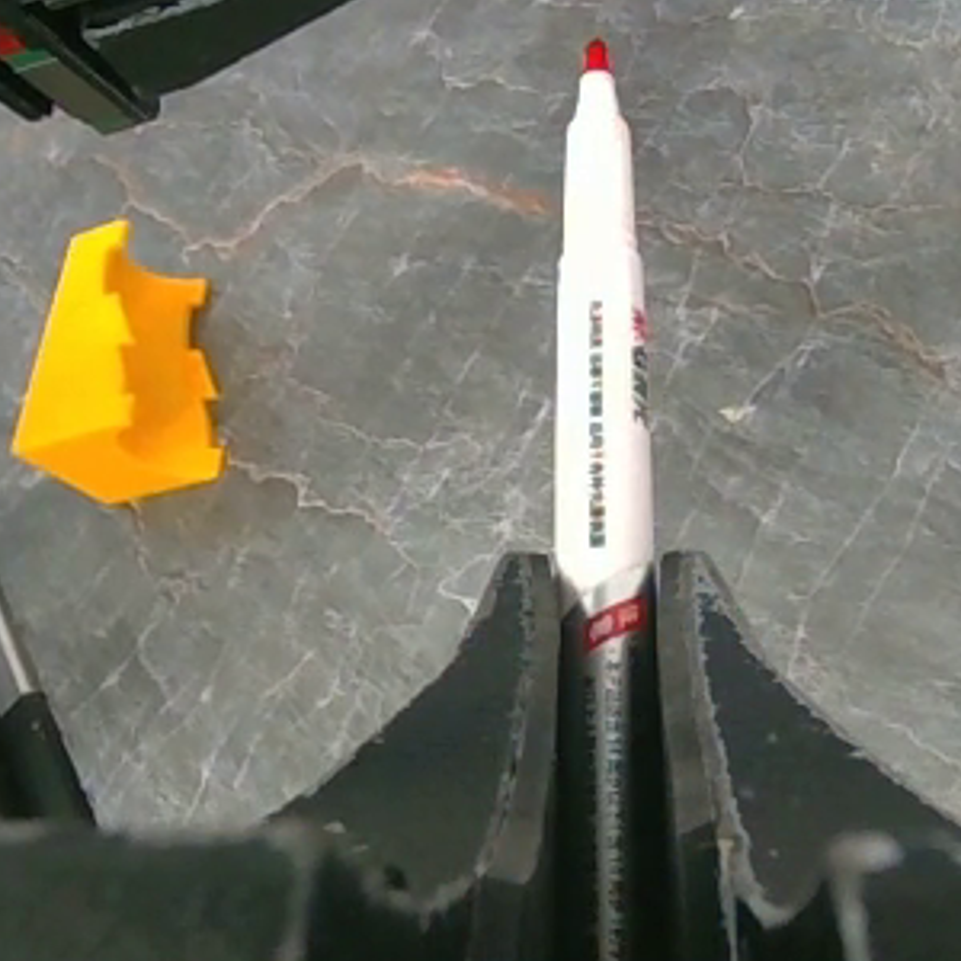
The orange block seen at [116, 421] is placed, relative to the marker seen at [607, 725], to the left in this shot.
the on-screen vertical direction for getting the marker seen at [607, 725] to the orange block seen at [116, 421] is up
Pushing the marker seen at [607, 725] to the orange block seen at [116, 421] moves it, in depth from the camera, farther
